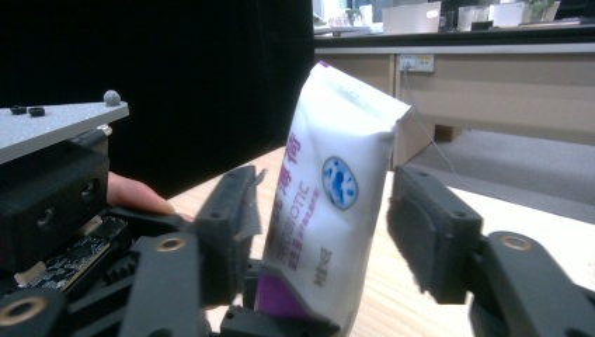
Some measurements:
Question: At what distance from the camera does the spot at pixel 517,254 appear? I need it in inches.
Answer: About 2.4 in.

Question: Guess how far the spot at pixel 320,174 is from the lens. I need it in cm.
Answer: About 8.1 cm.

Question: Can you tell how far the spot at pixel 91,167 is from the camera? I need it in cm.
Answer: About 12.9 cm.

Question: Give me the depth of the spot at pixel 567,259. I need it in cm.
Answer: About 31.5 cm.

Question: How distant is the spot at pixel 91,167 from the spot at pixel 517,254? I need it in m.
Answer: About 0.149 m.

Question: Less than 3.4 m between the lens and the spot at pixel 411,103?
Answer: Yep.

